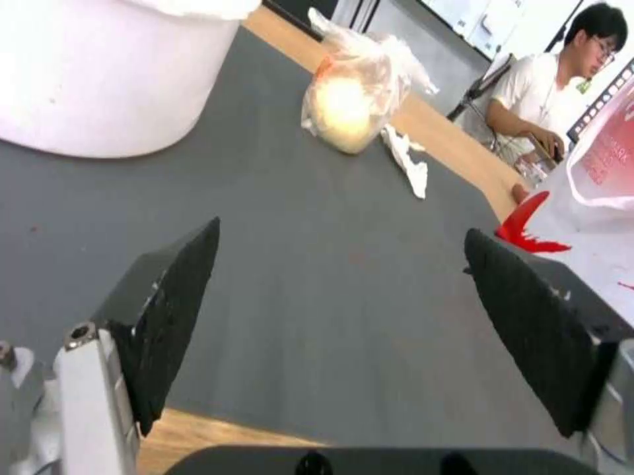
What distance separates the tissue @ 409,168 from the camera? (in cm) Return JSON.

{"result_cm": 41.6}

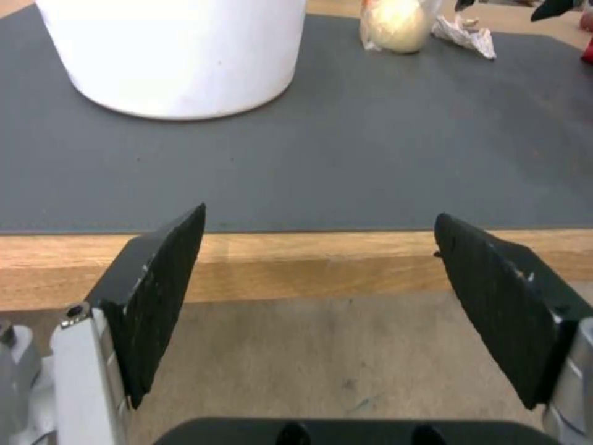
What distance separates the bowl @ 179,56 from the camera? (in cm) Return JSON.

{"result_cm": 18.0}

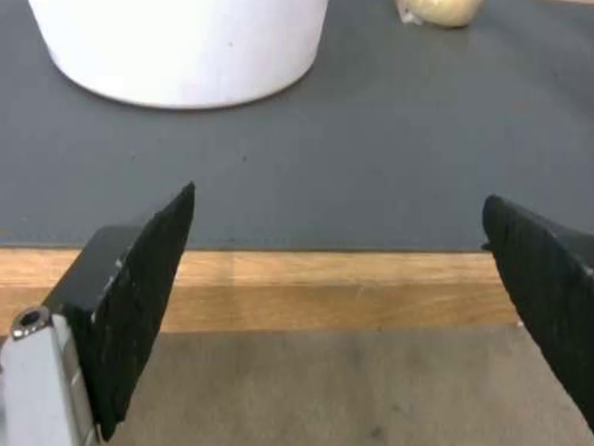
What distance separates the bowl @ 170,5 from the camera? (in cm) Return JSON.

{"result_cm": 18.2}

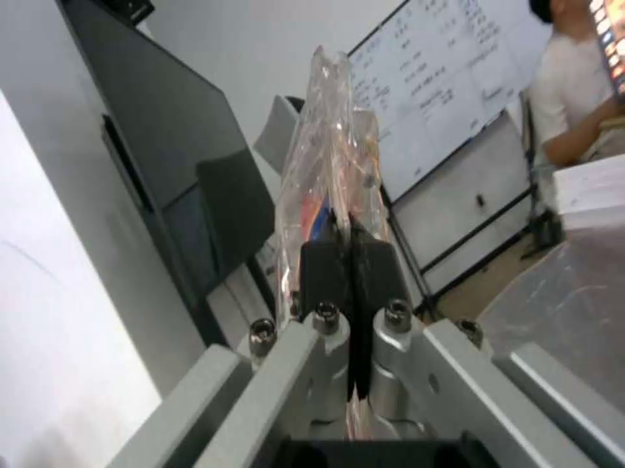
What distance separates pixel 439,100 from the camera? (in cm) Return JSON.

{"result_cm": 275.4}

